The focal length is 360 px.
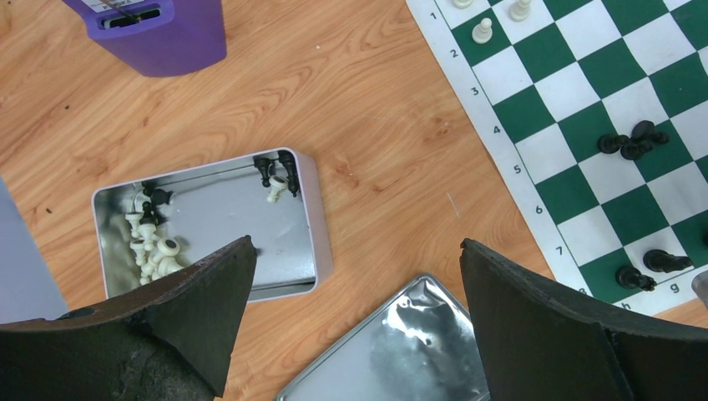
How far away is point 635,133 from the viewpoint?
27.6cm

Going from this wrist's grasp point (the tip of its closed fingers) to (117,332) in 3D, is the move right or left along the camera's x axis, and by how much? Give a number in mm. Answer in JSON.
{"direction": "left", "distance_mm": 42}

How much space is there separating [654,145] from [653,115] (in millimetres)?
23

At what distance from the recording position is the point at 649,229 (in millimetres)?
278

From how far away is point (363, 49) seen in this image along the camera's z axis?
0.318 meters

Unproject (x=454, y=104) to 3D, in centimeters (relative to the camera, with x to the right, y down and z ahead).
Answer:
(8.0, -8.5, 30.5)

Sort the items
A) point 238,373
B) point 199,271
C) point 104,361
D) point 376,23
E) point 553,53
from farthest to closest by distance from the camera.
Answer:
point 238,373, point 376,23, point 553,53, point 199,271, point 104,361

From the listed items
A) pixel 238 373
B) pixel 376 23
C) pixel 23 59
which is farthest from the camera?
pixel 23 59

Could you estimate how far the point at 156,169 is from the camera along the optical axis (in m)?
0.353

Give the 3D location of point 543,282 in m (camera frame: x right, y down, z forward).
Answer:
(0.051, 0.022, 0.099)

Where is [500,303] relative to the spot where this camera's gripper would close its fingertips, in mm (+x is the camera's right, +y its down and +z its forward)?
(44, 13, -41)

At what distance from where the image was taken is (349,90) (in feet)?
1.051

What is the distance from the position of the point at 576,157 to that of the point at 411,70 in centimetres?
15.3

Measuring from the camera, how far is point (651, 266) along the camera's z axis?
272 millimetres

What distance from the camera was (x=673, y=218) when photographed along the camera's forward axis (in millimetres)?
276

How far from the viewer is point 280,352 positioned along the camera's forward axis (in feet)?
1.088

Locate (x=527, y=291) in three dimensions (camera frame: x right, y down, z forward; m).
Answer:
(0.043, 0.023, 0.092)

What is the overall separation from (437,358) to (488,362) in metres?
0.205

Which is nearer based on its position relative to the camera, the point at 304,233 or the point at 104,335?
the point at 104,335

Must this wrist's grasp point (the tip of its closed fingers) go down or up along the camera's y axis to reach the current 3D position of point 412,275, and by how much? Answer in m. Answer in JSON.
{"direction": "down", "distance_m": 0.044}

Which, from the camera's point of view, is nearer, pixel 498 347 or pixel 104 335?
pixel 104 335

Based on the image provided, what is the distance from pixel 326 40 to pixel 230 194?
16.6cm

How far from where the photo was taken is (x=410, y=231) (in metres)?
0.311

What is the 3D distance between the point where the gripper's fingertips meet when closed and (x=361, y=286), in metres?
0.178

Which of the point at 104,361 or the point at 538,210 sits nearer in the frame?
the point at 104,361

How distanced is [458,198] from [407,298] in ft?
0.316

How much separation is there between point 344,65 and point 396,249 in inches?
6.66
